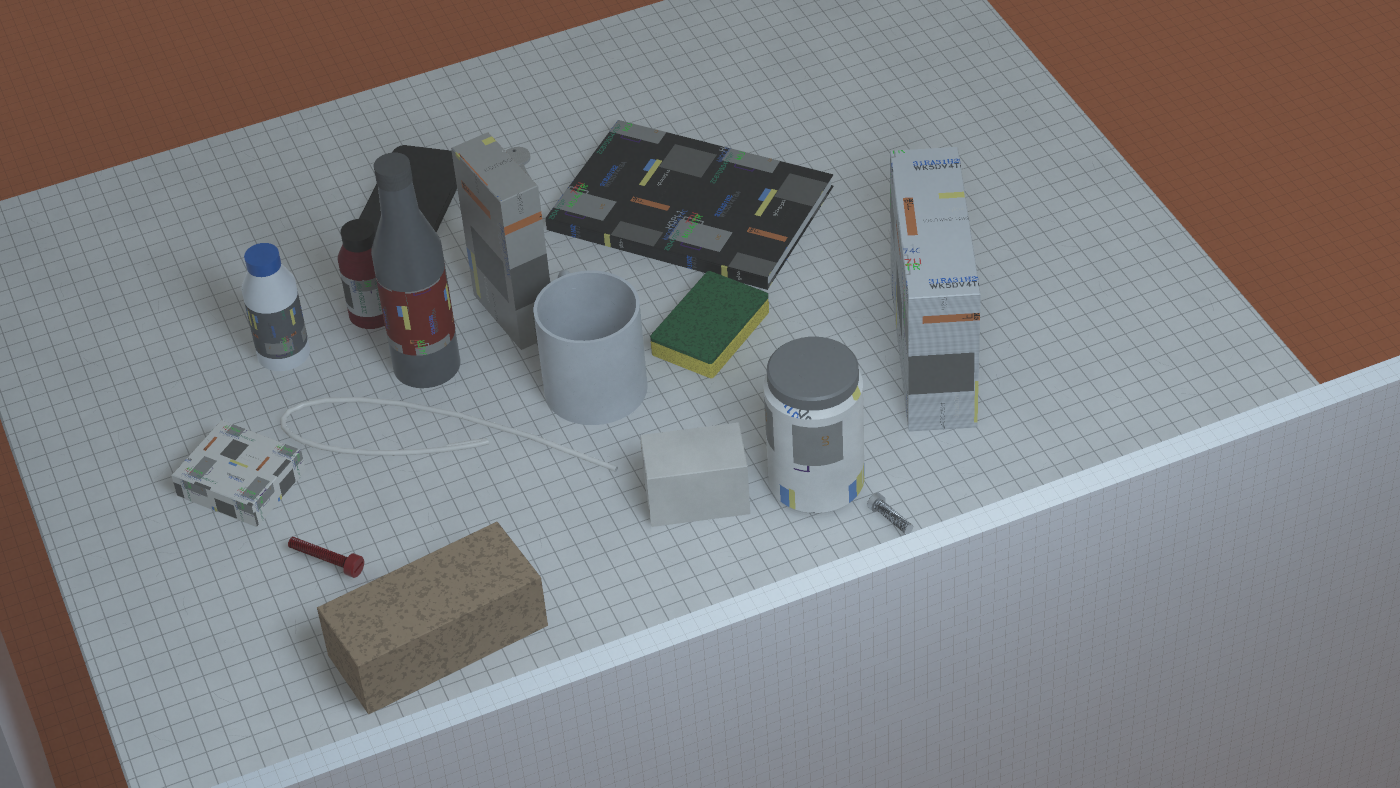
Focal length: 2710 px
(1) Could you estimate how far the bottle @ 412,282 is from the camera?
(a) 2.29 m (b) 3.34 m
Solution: (a) 2.29 m
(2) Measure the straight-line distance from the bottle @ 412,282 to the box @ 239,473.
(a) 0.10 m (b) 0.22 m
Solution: (b) 0.22 m
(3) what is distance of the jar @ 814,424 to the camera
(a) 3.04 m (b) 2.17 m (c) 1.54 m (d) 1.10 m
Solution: (b) 2.17 m
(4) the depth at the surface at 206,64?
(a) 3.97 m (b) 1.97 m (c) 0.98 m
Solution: (a) 3.97 m
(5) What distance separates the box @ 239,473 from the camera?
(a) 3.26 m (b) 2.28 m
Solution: (b) 2.28 m
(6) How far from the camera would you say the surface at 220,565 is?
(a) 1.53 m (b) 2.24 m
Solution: (b) 2.24 m
